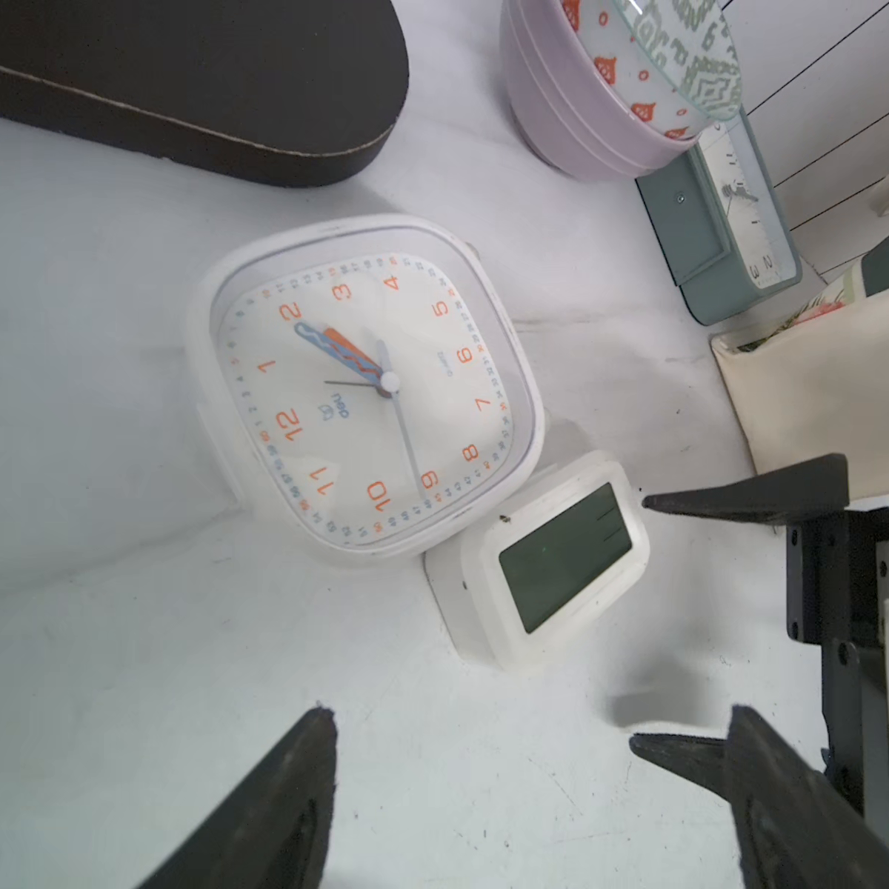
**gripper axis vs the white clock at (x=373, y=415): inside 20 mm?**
no

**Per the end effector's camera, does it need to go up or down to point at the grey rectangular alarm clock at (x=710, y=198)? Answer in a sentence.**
From the wrist cam's viewpoint, getting the tool on the grey rectangular alarm clock at (x=710, y=198) means going up.

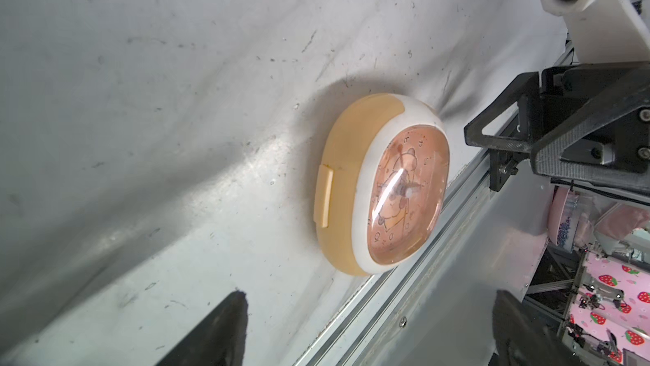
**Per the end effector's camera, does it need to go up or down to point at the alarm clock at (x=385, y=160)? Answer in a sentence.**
From the wrist cam's viewpoint, getting the tool on the alarm clock means going up.

